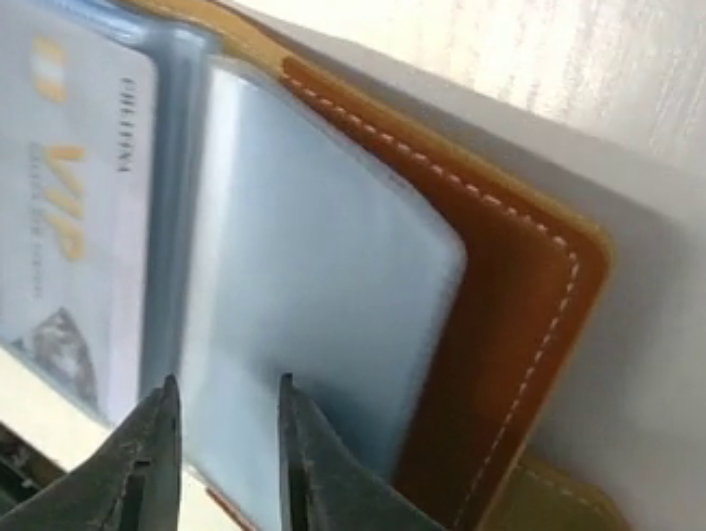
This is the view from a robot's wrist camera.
the empty pale blue pocket at pixel (312, 293) range from camera ... 139 mm.
3D dist pixel (661, 9) to the empty pale blue pocket at pixel (312, 293) ... 64 mm.
pixel (11, 369) depth ... 230 mm.
camera depth of pixel (282, 74) ... 137 mm.
depth at pixel (652, 484) ... 132 mm.
viewer distance to pixel (133, 53) ... 143 mm.
pixel (557, 367) z-depth ... 128 mm.
pixel (386, 48) depth estimate ... 129 mm.
